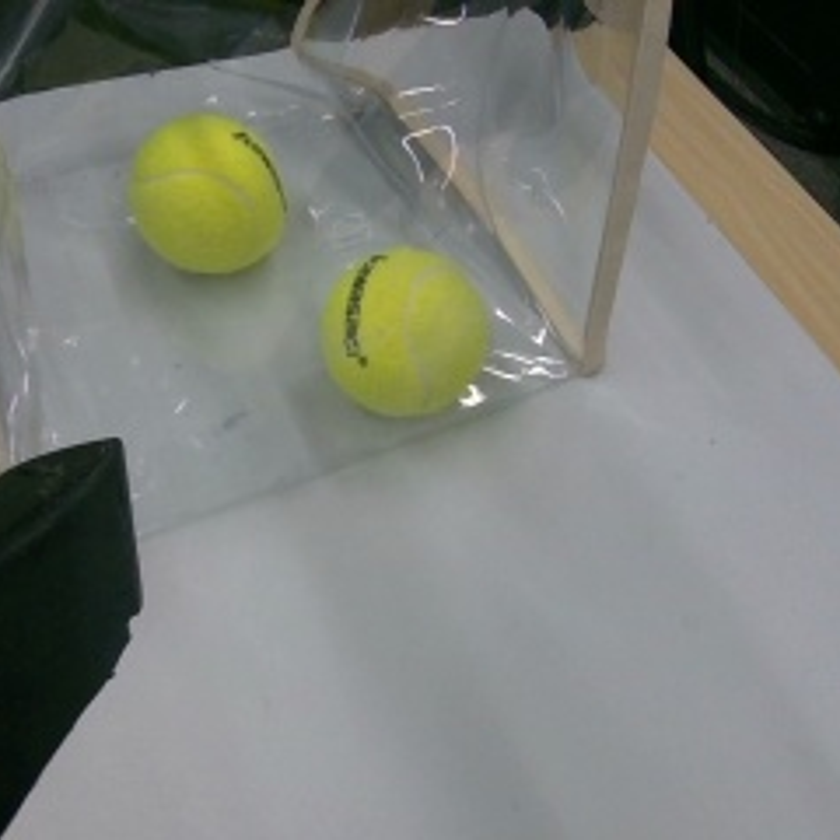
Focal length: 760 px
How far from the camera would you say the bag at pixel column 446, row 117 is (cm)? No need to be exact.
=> Approximately 42 cm.
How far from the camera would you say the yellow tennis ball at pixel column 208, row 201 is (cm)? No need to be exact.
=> Approximately 31 cm.
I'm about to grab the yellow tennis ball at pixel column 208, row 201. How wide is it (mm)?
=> Approximately 62 mm.
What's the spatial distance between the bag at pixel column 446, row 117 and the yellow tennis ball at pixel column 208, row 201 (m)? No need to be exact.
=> Approximately 0.17 m.
